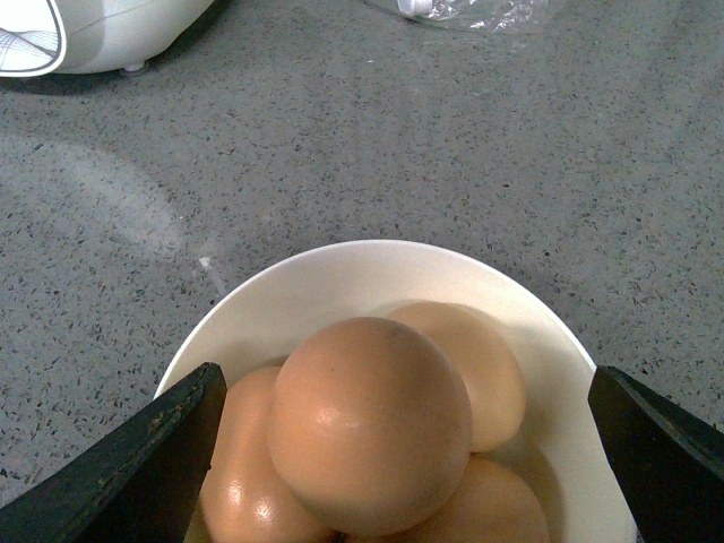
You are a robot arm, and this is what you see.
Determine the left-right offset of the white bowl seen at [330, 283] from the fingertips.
Left 1.8 cm.
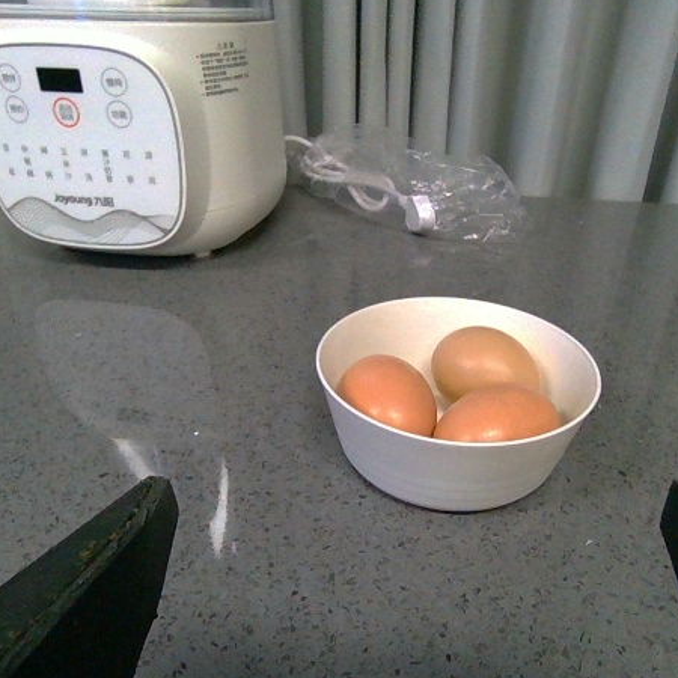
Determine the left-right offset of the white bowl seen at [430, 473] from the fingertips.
Right 1.7 cm.
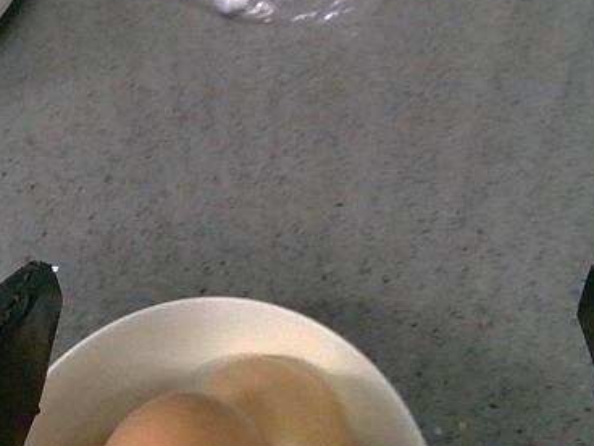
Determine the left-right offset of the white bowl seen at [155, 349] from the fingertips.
Left 3.9 cm.
